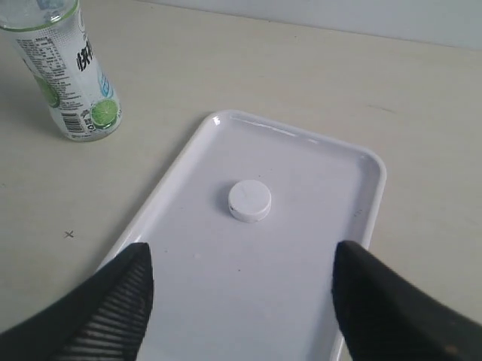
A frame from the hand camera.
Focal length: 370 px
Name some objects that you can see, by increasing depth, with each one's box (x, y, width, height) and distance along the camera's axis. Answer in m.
1. white plastic tray: [104, 111, 282, 250], 0.303 m
2. clear plastic bottle: [0, 0, 122, 141], 0.309 m
3. white bottle cap: [228, 180, 43, 43], 0.336 m

